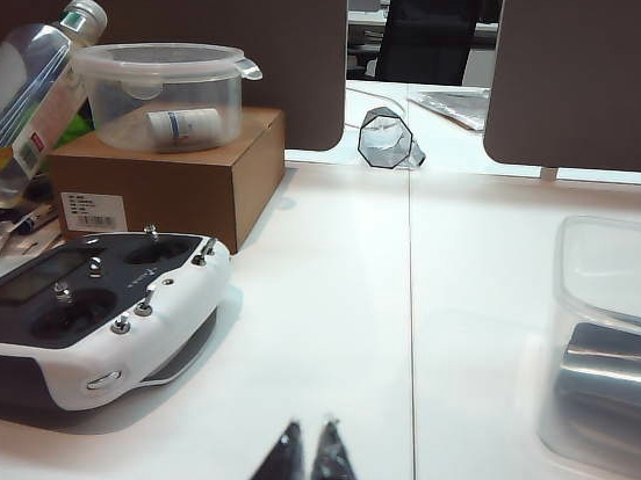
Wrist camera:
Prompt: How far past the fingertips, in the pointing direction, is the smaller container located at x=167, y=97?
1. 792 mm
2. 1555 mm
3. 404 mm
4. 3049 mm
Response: 3. 404 mm

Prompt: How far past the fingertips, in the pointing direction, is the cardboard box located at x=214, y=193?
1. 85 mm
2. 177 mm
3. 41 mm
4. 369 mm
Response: 4. 369 mm

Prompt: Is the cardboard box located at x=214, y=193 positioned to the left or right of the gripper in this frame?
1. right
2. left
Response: 2. left

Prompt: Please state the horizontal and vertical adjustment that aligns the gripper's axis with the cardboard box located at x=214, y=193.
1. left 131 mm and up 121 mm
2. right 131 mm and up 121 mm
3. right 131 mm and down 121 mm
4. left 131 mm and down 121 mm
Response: 4. left 131 mm and down 121 mm

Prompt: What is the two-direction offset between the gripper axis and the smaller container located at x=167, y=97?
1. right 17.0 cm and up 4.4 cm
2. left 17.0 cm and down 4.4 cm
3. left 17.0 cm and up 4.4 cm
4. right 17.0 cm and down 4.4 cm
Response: 2. left 17.0 cm and down 4.4 cm

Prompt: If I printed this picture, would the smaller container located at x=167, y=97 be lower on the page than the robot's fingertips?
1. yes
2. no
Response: 2. no

